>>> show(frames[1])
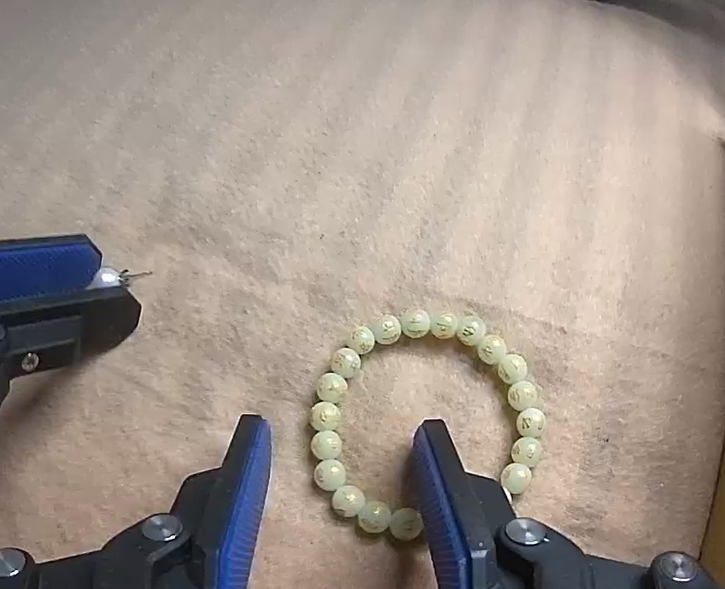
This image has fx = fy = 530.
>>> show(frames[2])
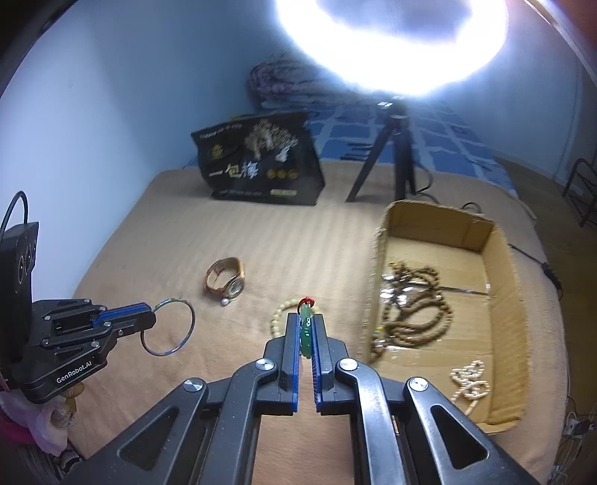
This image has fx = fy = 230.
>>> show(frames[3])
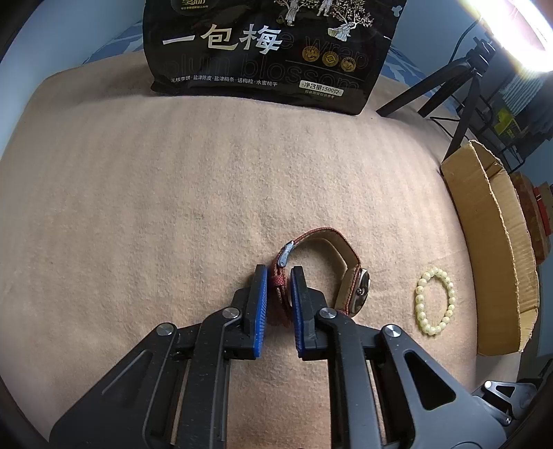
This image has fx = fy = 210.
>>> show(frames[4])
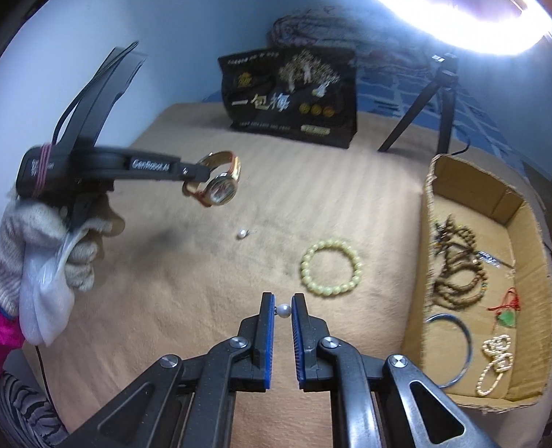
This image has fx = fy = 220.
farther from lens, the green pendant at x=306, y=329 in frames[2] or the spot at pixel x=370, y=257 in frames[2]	spot at pixel x=370, y=257 in frames[2]
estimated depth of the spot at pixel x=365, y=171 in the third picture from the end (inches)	13.1
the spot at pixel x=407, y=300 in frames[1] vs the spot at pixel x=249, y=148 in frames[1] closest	spot at pixel x=407, y=300 in frames[1]
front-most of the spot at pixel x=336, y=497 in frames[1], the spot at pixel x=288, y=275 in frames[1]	spot at pixel x=336, y=497 in frames[1]
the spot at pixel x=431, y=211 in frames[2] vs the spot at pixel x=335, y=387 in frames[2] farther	spot at pixel x=431, y=211 in frames[2]
